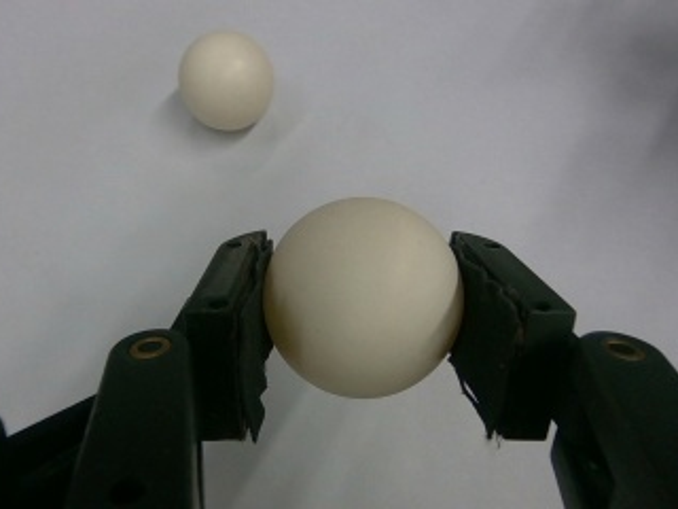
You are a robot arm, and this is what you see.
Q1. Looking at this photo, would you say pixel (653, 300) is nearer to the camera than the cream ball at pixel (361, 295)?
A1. no

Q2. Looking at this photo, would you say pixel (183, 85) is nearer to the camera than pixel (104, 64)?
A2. yes

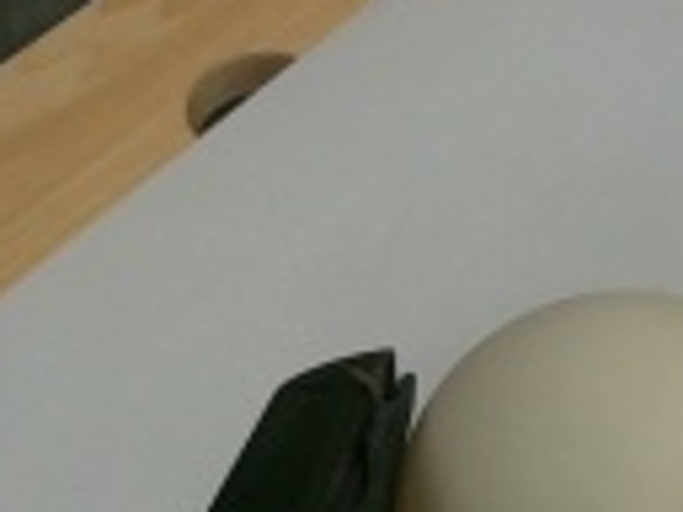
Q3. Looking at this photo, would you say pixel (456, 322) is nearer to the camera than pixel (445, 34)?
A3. yes

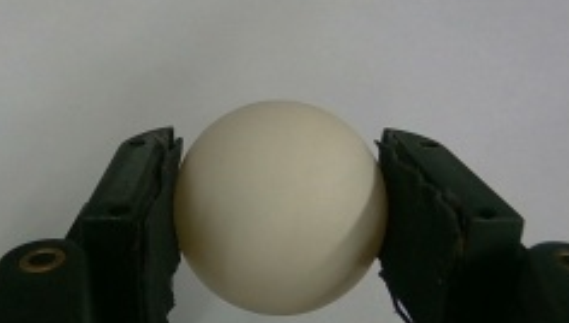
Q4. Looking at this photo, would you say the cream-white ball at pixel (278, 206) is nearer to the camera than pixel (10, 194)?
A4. yes

